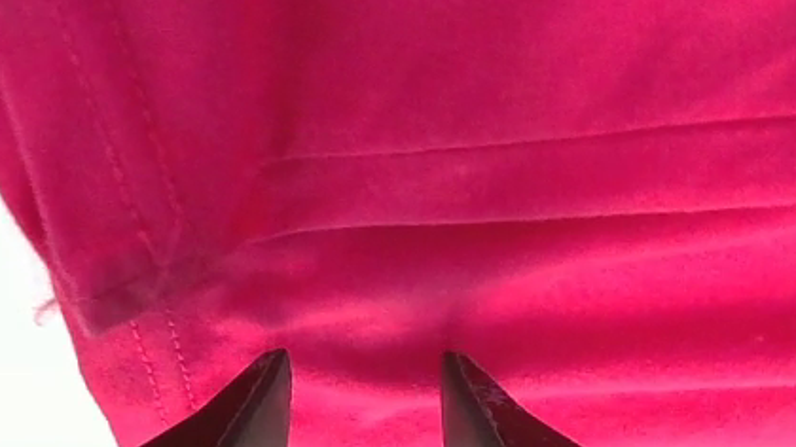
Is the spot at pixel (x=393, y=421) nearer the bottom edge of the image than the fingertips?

Yes.

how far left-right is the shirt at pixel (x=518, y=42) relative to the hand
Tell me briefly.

2.3cm right, roughly.

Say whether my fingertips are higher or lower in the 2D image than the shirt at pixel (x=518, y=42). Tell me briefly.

In the 2D image, the fingertips appear lower than the shirt at pixel (x=518, y=42).

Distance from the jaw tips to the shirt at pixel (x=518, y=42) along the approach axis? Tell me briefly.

Still 1.1cm.

